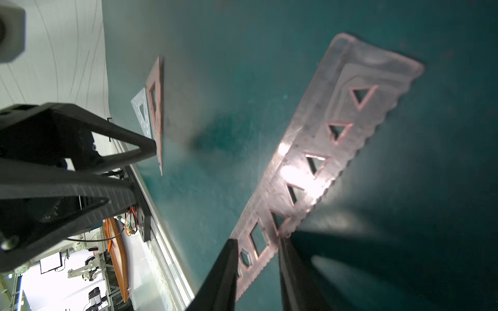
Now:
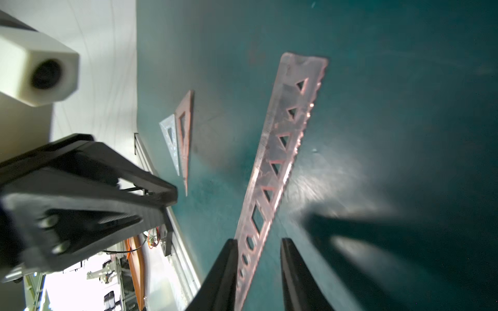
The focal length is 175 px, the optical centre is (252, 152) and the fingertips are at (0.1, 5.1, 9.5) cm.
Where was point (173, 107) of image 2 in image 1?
[143, 80]
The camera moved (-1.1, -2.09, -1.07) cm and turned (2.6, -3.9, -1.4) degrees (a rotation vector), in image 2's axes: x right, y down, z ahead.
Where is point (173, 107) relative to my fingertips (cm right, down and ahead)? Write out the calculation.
Same point in image 1: (143, 80)
Lens distortion: small, but non-square pixels can throw off triangulation
Estimated depth ≈ 27.5 cm
Right of the camera ≈ -12.6 cm
Down from the camera ≈ -6.6 cm
From the fingertips = (right, down, depth) - fingertips = (-12.6, -6.6, 27.5) - (0.1, 5.1, 9.5) = (-12.7, -11.7, 18.0) cm
Is that point where the fingertips would close? no
